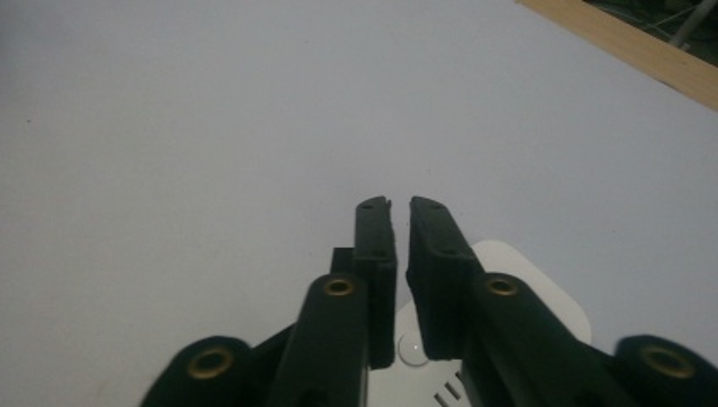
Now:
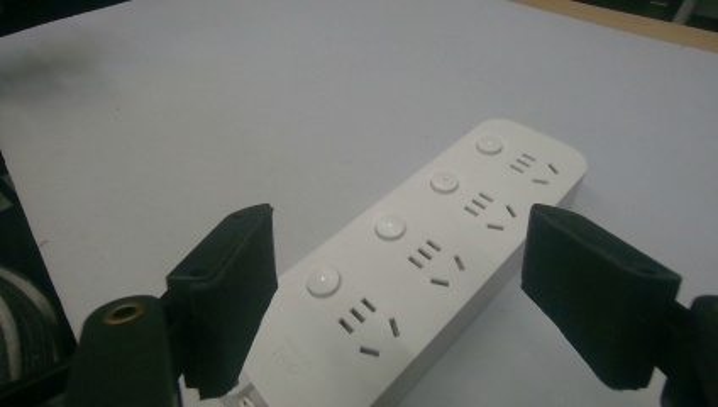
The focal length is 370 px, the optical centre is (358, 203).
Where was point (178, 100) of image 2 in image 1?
[109, 119]
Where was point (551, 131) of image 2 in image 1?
[552, 234]
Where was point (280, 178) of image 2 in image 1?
[220, 271]
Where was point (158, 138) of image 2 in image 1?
[76, 180]
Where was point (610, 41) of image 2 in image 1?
[638, 96]
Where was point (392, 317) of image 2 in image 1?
out of view
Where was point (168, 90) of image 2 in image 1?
[98, 100]
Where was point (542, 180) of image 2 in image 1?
hidden
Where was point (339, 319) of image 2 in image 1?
out of view
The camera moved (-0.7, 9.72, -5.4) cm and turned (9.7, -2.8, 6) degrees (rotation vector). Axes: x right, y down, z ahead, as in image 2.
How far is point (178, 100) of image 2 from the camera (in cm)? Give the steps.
In image 1: (109, 119)
Lens distortion: small
With the camera's turn undone = (109, 119) rotated by (-9.7, 2.8, -6) degrees = (135, 209)
Parallax in y = 209 - 100 = 109 px
Pixels from centre = 209 - 203 = 6 px
Depth = (focal length × move down - pixels from centre × move ahead) / parallax = (370 × 9.72 - 6 × (-5.4)) / 109 = (3596.4 - (-32.4)) / 109 = 3628.8 / 109 = 33.3 cm
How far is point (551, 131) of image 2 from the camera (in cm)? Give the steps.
In image 1: (552, 234)
Lens distortion: small
With the camera's turn undone = (552, 234) rotated by (-9.7, 2.8, -6) degrees = (587, 277)
Parallax in y = 277 - 131 = 146 px
Pixels from centre = 277 - 203 = 74 px
Depth = (focal length × move down - pixels from centre × move ahead) / parallax = (370 × 9.72 - 74 × (-5.4)) / 146 = (3596.4 - (-399.6)) / 146 = 3996 / 146 = 27.4 cm
